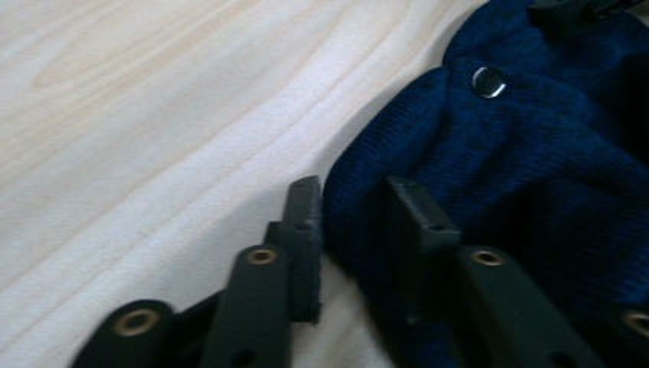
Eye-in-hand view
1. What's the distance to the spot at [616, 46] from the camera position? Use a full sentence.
The distance between the camera and the spot at [616, 46] comes out to 13.8cm.
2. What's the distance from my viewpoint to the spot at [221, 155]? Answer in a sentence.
The camera sees the spot at [221, 155] at a depth of 11.6cm.
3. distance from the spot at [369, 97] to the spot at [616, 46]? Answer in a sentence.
The direct distance between the spot at [369, 97] and the spot at [616, 46] works out to 10.6cm.
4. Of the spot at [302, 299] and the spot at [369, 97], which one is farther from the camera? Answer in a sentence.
As for the spot at [369, 97] and the spot at [302, 299], the farther away is the spot at [369, 97].
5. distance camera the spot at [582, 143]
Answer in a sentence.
The range from the camera to the spot at [582, 143] is 10.1cm.
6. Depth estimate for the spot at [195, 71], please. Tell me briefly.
From the lens, the spot at [195, 71] is about 12.4cm away.
